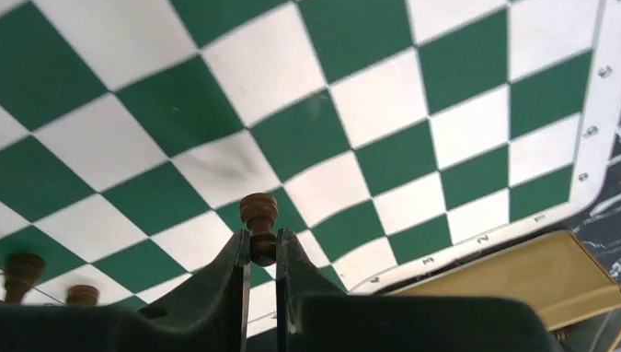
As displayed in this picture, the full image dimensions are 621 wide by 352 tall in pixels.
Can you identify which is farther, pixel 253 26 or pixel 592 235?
pixel 592 235

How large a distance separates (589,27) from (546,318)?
16.4 centimetres

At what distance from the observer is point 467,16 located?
0.155 meters

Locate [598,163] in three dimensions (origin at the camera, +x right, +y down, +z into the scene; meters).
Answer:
(0.163, -0.007, 0.236)

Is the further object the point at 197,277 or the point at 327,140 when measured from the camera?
the point at 327,140

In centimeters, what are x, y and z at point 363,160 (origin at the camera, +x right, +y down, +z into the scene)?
(2.5, -0.7, 19.3)

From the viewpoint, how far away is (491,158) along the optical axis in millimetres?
212

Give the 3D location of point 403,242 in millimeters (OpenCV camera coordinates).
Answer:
(56, 41, 246)

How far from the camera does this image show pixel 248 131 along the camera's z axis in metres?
0.167

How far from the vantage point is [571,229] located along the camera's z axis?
0.924 ft

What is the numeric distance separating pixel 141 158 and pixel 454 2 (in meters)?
0.136

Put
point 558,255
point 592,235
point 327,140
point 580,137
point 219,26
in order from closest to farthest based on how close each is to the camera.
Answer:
point 219,26
point 327,140
point 580,137
point 558,255
point 592,235

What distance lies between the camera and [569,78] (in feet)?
0.617

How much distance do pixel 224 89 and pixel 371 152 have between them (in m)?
0.076

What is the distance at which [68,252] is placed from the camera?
0.191m

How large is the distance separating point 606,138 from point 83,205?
0.877ft

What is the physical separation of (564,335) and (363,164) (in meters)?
0.281

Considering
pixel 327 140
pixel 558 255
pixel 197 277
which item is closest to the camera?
pixel 197 277

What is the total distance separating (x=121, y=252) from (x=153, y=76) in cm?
10.3

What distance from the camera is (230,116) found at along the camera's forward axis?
160 millimetres

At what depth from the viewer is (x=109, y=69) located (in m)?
0.137

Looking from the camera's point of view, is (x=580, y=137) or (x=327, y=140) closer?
(x=327, y=140)

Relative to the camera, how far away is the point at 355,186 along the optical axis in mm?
203
